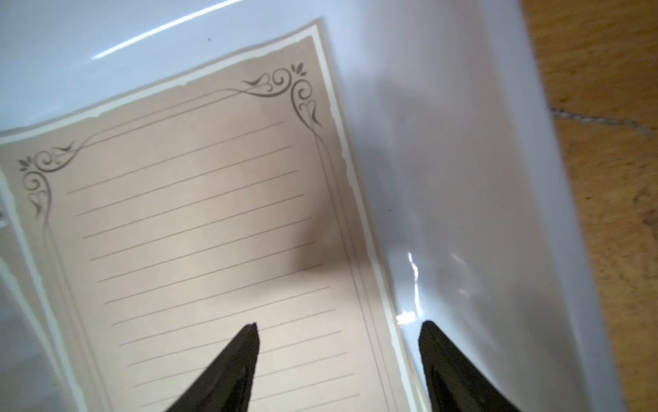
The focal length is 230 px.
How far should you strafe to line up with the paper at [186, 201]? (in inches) 3.1 in left.
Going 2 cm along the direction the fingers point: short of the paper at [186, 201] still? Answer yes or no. Yes.
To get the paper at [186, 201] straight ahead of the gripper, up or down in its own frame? Up.
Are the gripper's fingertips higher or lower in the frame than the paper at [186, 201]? Lower.
